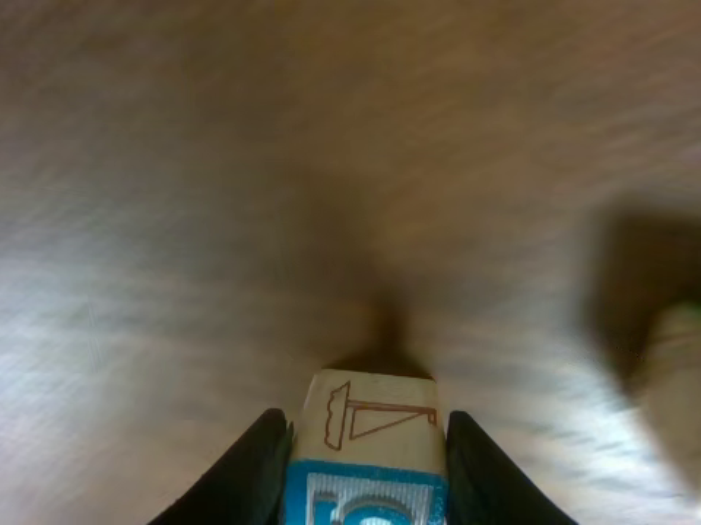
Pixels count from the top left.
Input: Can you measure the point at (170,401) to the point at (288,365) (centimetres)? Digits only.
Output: 3.3
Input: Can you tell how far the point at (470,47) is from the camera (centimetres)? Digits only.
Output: 8.9
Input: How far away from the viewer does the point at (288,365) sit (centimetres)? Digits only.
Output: 11.4
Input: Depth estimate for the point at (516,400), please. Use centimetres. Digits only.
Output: 11.3
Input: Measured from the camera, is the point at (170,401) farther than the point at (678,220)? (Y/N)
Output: Y
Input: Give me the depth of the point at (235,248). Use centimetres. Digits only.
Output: 10.6
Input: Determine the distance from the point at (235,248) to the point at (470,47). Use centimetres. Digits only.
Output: 6.4
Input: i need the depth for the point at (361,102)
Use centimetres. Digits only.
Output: 9.4
